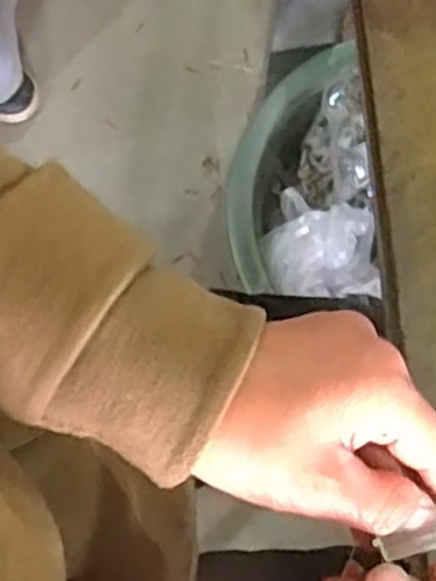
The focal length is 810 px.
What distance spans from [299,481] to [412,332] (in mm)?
129

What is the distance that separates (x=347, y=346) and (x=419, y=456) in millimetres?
50

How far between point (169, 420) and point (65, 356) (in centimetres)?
3.9

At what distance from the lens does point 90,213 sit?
28.6 cm

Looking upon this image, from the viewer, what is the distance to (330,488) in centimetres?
27.2

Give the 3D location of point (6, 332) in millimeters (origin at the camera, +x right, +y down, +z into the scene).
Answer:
(-67, 14, 260)

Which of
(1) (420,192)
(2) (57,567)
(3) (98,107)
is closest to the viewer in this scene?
(2) (57,567)

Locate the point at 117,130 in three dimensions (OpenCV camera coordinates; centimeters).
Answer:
(-14.1, -22.5, 115.7)

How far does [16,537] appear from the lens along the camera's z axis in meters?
0.247

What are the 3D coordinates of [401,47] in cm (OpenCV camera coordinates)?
(9.1, -12.0, 39.7)

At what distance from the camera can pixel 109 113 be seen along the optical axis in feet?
3.785

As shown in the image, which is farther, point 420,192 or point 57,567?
point 420,192

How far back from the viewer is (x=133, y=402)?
0.863ft

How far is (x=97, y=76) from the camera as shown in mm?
1140

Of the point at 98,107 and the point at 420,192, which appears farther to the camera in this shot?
the point at 98,107

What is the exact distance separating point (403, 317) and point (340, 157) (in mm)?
602

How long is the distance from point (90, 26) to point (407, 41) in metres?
0.817

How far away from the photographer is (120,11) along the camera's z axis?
1.137 m

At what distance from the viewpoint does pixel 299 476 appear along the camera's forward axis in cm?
26.8

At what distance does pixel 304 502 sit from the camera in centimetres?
27.4

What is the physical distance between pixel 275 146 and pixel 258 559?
1.743ft

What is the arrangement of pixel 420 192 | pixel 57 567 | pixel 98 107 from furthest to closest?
pixel 98 107 > pixel 420 192 > pixel 57 567
